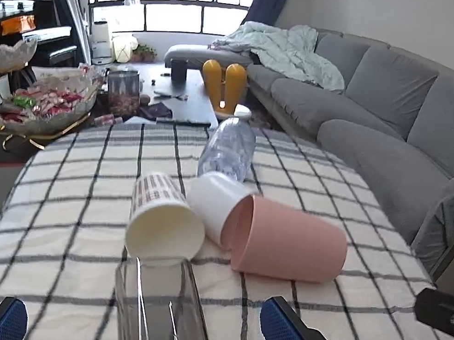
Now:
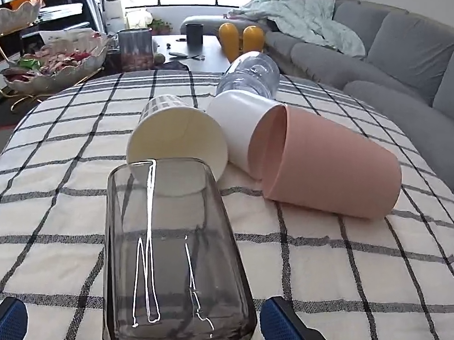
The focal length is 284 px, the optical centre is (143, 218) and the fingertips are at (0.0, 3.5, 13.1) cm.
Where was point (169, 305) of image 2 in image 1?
out of view
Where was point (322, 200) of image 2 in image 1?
[278, 271]
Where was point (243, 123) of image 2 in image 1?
[219, 208]
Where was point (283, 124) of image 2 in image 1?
[250, 212]
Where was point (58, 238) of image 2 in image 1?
[70, 300]
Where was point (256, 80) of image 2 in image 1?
[234, 154]
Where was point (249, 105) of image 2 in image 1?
[225, 191]
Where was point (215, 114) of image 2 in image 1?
[197, 197]
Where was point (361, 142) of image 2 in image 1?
[314, 222]
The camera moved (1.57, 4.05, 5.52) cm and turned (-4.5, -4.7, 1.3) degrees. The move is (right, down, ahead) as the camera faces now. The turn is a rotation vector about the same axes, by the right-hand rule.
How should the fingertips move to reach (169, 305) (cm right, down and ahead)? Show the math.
Same point in image 1: out of view, so can't triangulate
Depth ≈ 8.8 cm
Right of the camera = (x − centre x) × depth ÷ focal length = (169 − 143) × 8.8 ÷ 284 = 0.8 cm
Down from the camera = (y − centre y) × depth ÷ focal length = (305 − 218) × 8.8 ÷ 284 = 2.7 cm
From the fingertips = (right, down, depth) − fingertips = (0.8, 2.7, 8.8) − (0.0, 3.5, 13.1) = (0.8, -0.8, -4.3) cm
Between the fingers? maybe
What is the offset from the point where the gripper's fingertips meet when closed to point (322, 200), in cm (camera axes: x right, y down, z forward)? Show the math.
Same point in image 1: (278, 271)
Lens distortion: too large to triangulate
Depth ≈ 16.9 cm
Right of the camera ≈ 12.5 cm
Down from the camera ≈ -1.2 cm
From the fingertips = (right, down, depth) − fingertips = (12.5, -1.2, 16.9) − (0.0, 3.5, 13.1) = (12.5, -4.7, 3.8) cm
Between the fingers? no
